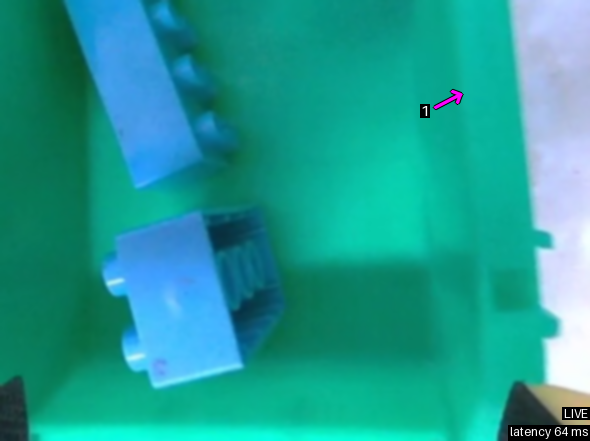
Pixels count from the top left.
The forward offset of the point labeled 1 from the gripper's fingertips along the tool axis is 3.5 centimeters.
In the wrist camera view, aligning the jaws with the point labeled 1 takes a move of 3.3 centimeters right and 3.6 centimeters up.
